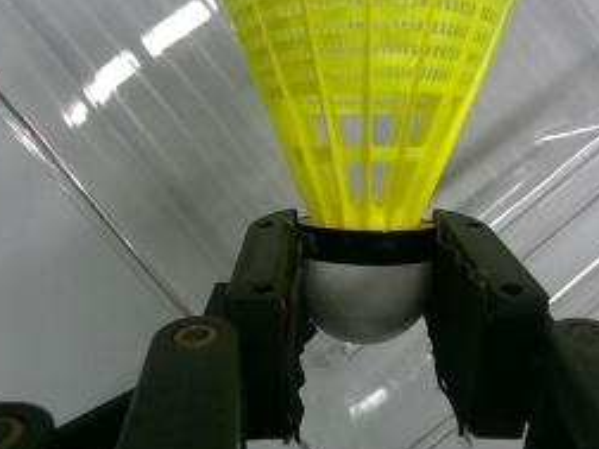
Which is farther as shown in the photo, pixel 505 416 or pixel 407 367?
pixel 407 367

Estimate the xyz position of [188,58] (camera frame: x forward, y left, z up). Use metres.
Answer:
(0.170, 0.036, 0.054)

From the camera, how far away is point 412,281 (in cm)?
9.2

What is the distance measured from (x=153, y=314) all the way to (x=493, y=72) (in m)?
0.142

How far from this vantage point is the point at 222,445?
0.053 meters

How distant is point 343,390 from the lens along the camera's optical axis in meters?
0.179

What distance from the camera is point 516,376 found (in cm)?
7.4

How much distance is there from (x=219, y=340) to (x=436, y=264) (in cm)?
4.4

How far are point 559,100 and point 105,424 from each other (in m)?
0.176

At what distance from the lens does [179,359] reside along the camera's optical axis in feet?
0.218

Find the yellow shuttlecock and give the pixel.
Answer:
(371, 84)

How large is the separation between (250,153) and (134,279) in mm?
57

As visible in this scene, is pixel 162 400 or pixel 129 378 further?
pixel 129 378

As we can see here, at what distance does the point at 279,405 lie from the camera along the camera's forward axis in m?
0.076

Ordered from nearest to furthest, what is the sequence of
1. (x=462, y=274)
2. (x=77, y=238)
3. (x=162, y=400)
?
(x=162, y=400)
(x=462, y=274)
(x=77, y=238)

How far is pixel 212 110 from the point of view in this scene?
17.1 centimetres

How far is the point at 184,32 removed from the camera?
169 millimetres

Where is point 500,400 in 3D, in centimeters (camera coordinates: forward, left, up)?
(7.6, -3.0, -2.7)
